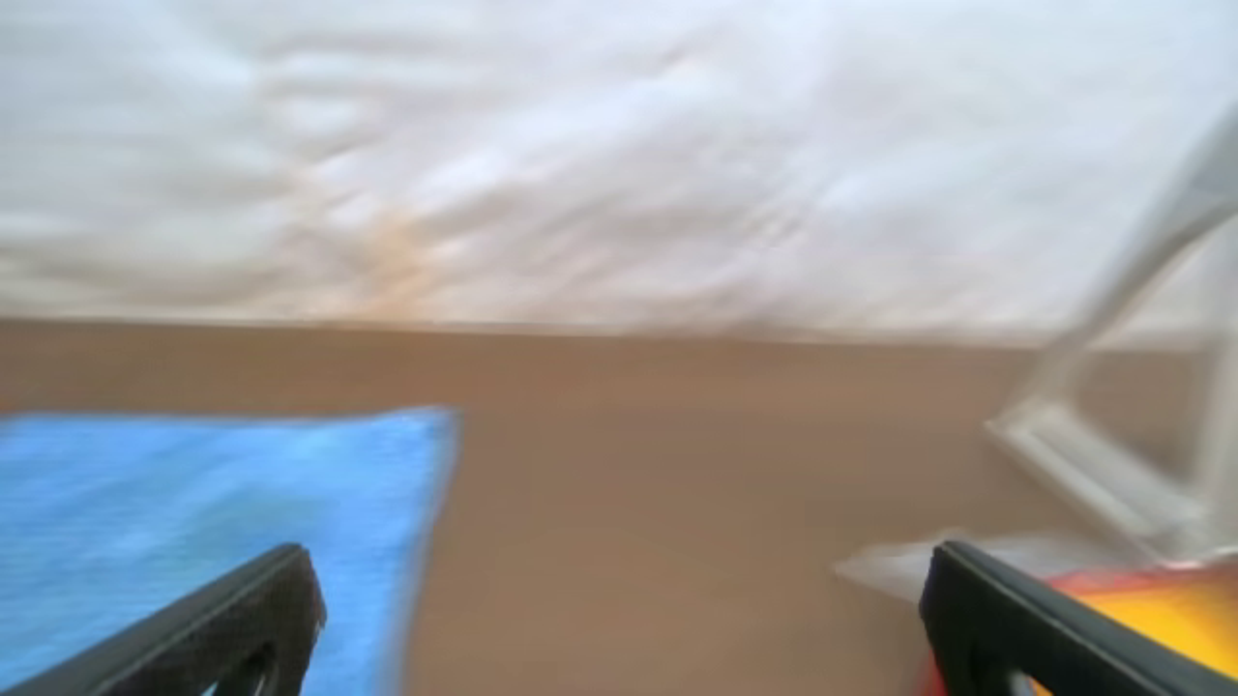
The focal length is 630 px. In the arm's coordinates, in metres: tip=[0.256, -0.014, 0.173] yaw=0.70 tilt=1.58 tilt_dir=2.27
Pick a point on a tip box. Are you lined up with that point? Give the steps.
Tip box: at (1151, 604)
Where the gripper would land, going straight down: below the picture
Offset right in the picture ≈ 0.237 m
Offset up in the picture ≈ 0.137 m
Picture right, in the arm's axes = (cos(yaw), sin(yaw)) = (cos(0.70), sin(0.70)) = (0.765, 0.644)
Picture up, in the arm's axes = (-sin(yaw), cos(yaw)) = (-0.644, 0.765)
Move = offset right · picture right + offset up · picture up = 0.237 · (0.765, 0.644) + 0.137 · (-0.644, 0.765) = (0.093, 0.257) m
Target = tip + move = (0.256, -0.014) + (0.093, 0.257) = (0.349, 0.243) m
Length of the move = √(0.093² + 0.257²) = 0.273 m
Lined up (within 0.02 m)? 0.273 ≥ 0.02, so no
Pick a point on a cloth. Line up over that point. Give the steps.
Cloth: at (194, 513)
Where the gripper would land, going straight down: below the picture
Offset right in the picture ≈ -0.237 m
Offset up in the picture ≈ 0.192 m
Picture right, in the arm's axes = (cos(yaw), sin(yaw)) = (cos(0.70), sin(0.70)) = (0.765, 0.644)
Picture up, in the arm's axes = (-sin(yaw), cos(yaw)) = (-0.644, 0.765)
Move = offset right · picture right + offset up · picture up = -0.237 · (0.765, 0.644) + 0.192 · (-0.644, 0.765) = (-0.305, -0.006) m
Target = tip + move = (0.256, -0.014) + (-0.305, -0.006) = (-0.049, -0.020) m
Length of the move = √((-0.305)² + (-0.006)²) = 0.305 m
Lined up before moving (within 0.02 m)? 0.305 ≥ 0.02, so no
